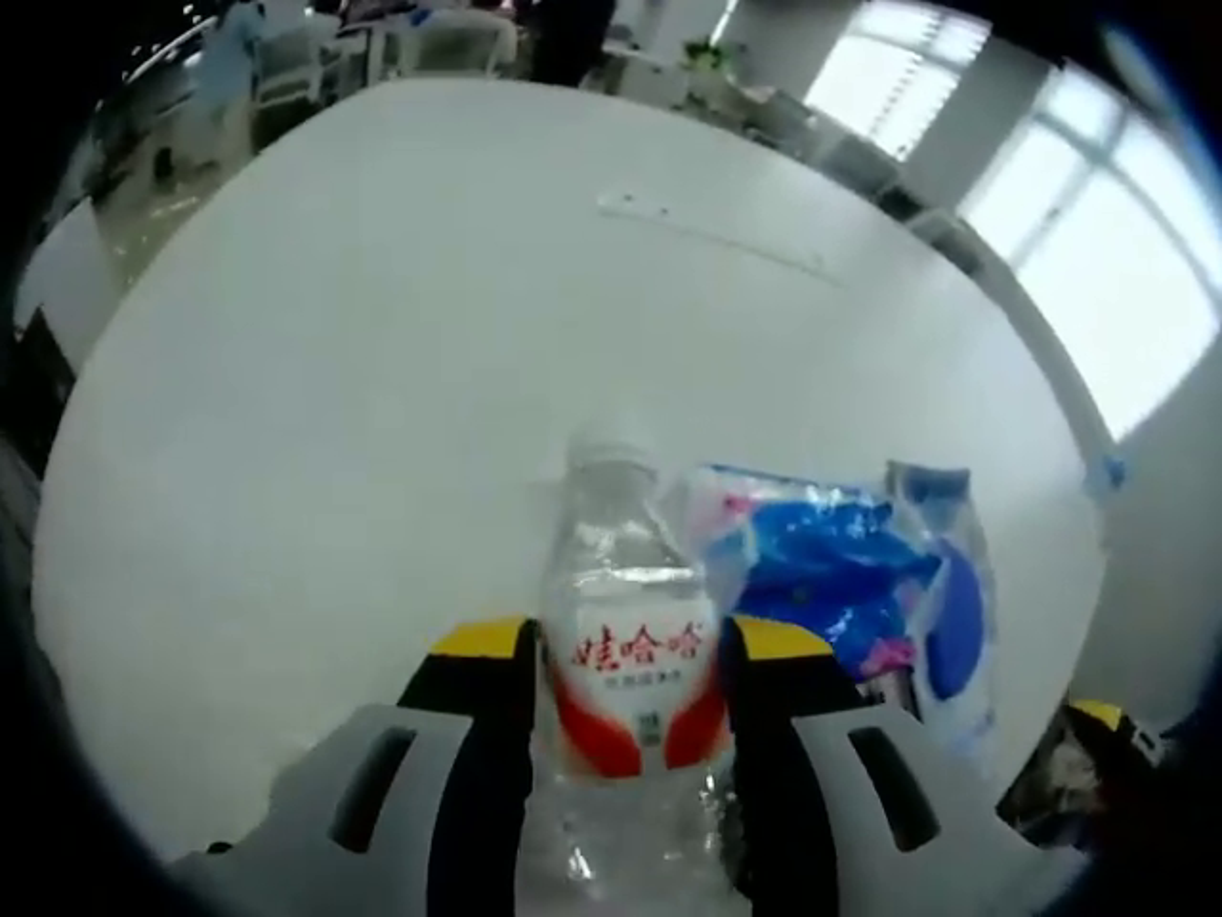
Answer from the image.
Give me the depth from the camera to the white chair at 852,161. Estimated at 1608 mm.
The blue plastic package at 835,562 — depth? Somewhere near 153 mm.
